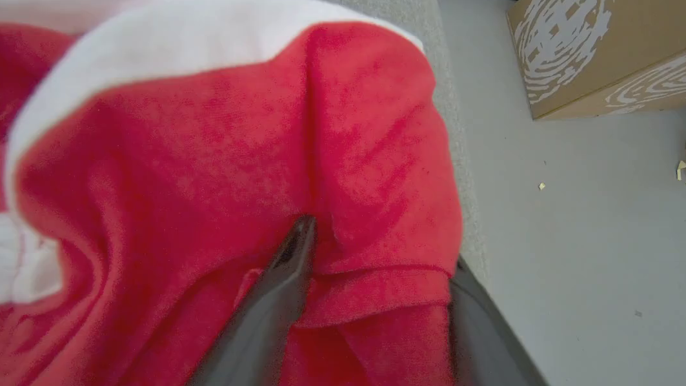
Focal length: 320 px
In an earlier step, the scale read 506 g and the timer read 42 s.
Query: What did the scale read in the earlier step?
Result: 506 g
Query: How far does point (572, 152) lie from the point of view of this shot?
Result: 0.522 metres
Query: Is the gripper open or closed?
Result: The gripper is open, with its fingers apart.
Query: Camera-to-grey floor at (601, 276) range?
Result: 0.489 metres
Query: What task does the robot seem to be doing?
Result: Handling or folding a red and white cloth.
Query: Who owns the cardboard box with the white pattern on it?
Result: The photo can't show who owns the box.
